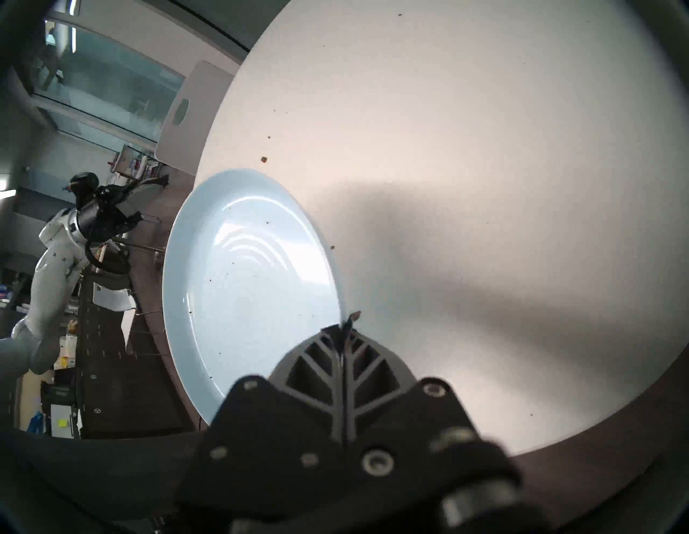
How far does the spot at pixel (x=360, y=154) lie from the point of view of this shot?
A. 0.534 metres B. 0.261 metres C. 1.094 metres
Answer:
B.
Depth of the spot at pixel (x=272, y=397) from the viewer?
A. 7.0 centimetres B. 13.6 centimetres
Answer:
A.
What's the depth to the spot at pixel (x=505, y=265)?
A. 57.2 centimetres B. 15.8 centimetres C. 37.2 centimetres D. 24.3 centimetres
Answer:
B.
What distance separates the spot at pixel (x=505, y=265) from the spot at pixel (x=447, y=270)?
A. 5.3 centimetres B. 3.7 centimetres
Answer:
B.
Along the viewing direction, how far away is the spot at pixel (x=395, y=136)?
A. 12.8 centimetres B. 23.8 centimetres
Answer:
B.
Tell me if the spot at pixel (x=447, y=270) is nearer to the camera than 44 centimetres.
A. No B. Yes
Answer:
B.
